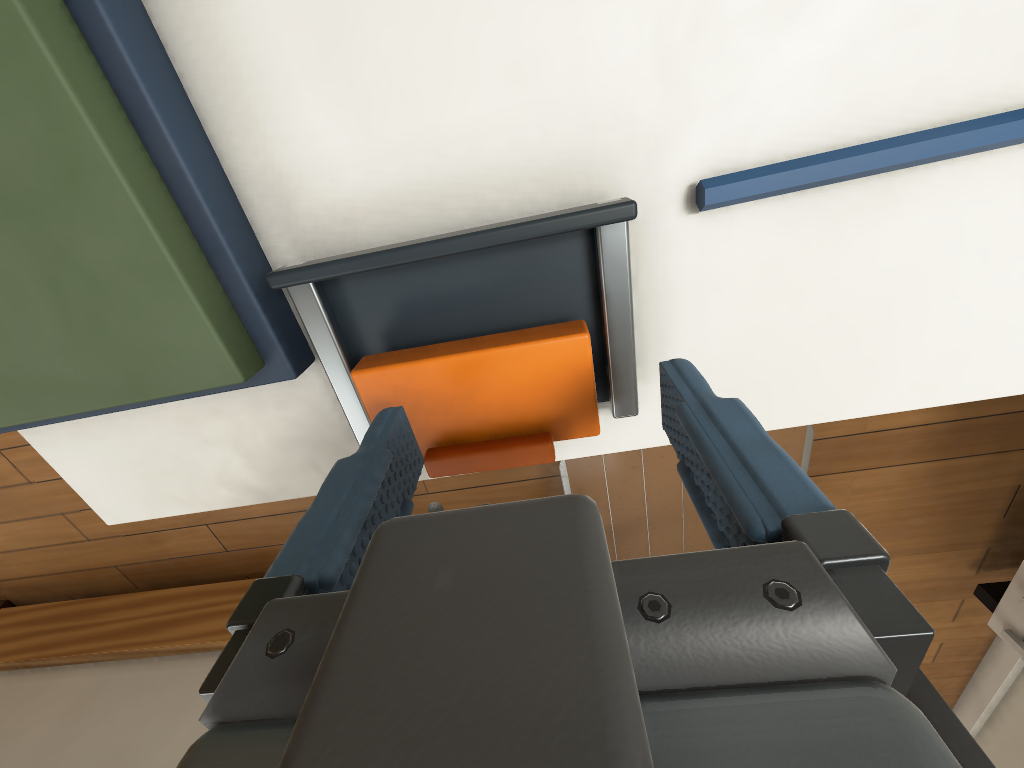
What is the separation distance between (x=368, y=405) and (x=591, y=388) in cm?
9.9

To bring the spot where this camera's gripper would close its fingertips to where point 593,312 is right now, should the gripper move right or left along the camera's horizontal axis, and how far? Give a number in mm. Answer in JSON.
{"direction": "right", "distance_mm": 29}

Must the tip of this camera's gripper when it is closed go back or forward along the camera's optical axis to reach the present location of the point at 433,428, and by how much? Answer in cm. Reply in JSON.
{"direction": "forward", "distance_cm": 3.2}

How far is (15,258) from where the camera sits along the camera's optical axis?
153mm

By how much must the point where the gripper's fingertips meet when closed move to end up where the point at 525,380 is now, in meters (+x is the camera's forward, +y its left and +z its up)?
(0.018, 0.002, 0.013)

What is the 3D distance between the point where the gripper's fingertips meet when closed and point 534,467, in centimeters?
104.0

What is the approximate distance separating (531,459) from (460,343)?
0.060 metres

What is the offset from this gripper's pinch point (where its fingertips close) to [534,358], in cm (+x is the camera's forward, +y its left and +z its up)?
(1.3, -0.1, 2.2)

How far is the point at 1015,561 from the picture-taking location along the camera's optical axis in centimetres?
129.1

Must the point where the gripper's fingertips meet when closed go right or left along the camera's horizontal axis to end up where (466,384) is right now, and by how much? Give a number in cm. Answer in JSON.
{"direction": "left", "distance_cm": 2.8}

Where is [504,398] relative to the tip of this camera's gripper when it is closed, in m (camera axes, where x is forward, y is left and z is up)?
(0.023, 0.011, 0.005)

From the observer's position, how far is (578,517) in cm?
5.1

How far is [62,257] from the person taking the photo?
0.499 ft

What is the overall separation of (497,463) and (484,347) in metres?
0.053

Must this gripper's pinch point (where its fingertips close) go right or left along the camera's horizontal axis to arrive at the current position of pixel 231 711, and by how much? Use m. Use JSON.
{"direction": "left", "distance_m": 0.049}

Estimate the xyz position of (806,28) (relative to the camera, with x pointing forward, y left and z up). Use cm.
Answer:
(14.5, -10.3, 12.5)

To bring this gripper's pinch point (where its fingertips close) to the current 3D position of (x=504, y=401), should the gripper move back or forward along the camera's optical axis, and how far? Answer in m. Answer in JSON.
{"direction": "forward", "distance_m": 0.024}

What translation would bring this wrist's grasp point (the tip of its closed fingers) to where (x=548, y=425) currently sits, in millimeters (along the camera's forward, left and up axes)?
(29, -9, -7)

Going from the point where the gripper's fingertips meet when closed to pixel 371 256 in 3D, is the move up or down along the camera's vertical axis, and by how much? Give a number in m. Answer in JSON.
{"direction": "up", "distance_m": 0.062}

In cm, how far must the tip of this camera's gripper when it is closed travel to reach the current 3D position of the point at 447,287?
7.1
